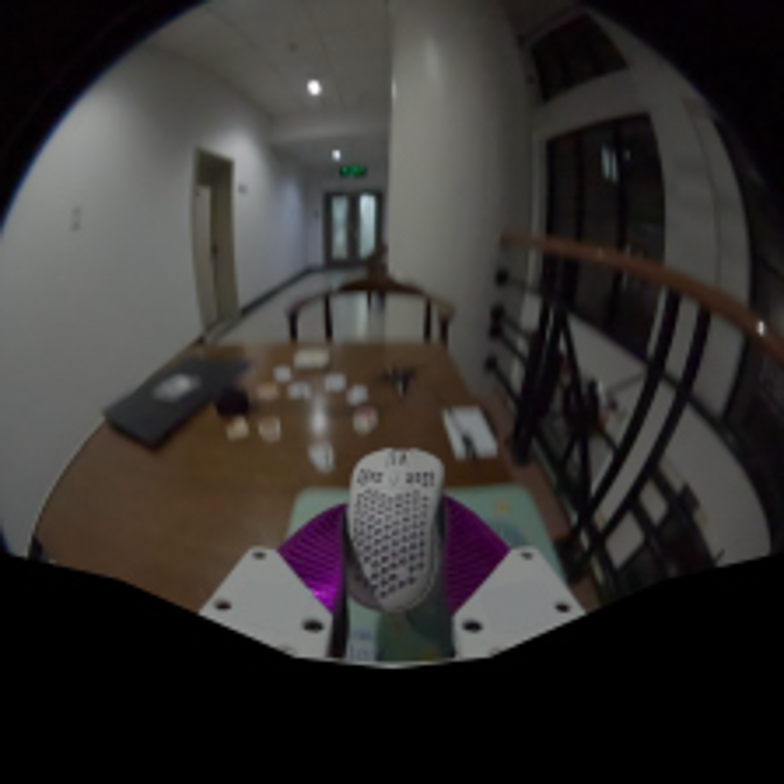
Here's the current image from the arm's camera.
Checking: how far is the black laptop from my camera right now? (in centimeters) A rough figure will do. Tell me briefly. 45cm.
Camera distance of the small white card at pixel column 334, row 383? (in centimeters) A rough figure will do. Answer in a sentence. The camera is 55cm from the small white card at pixel column 334, row 383.
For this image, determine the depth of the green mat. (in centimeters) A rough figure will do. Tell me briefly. 19cm or so.
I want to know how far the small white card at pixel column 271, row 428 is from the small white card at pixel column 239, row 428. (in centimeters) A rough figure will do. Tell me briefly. Best guess: 5cm.
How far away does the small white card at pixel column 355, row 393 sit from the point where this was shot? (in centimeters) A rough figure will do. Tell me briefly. Roughly 52cm.
